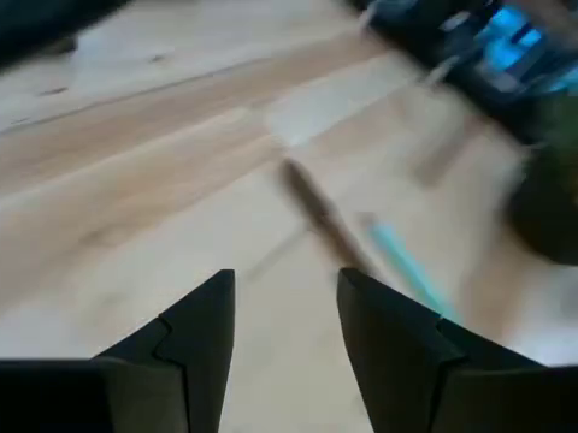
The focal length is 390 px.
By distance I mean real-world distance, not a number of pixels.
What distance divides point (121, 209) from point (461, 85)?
0.42m

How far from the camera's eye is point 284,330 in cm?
17.5

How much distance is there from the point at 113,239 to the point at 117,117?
7.8cm

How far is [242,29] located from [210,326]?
30.9cm

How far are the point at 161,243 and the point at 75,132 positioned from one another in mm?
73

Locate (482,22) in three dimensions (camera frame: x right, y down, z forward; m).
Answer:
(0.214, -0.217, 0.454)

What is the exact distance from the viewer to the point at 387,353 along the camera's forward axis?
0.08 meters

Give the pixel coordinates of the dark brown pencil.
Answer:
(324, 217)

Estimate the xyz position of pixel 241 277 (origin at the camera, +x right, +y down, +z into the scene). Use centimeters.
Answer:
(-2.3, 2.8, 18.0)

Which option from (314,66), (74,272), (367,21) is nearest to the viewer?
(74,272)

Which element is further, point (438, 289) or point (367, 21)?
point (367, 21)

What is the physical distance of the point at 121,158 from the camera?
0.19 m

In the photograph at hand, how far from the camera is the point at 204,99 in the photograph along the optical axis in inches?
9.65

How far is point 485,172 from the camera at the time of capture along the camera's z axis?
0.38 metres

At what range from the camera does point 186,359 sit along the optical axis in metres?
0.06

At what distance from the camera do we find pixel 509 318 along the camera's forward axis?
261 mm

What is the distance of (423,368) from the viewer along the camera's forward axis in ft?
0.21

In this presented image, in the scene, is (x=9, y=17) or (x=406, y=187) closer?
(x=9, y=17)
